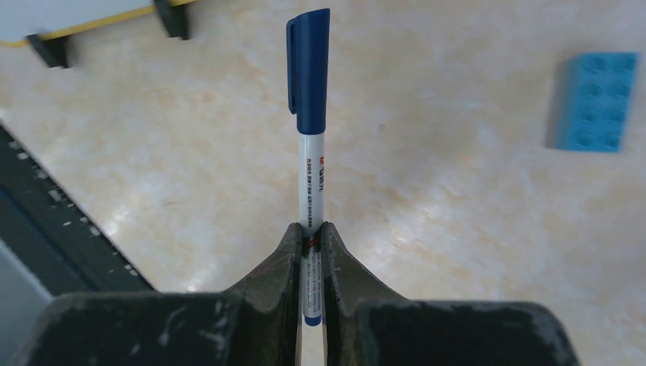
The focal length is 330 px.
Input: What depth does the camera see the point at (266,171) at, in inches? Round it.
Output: ~13 inches
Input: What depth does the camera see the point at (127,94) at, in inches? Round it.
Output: ~13 inches
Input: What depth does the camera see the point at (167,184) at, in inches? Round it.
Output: ~14 inches
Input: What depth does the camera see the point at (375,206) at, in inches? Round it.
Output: ~12 inches
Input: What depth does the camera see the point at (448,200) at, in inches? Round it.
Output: ~11 inches
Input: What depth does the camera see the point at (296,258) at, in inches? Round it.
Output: ~4 inches
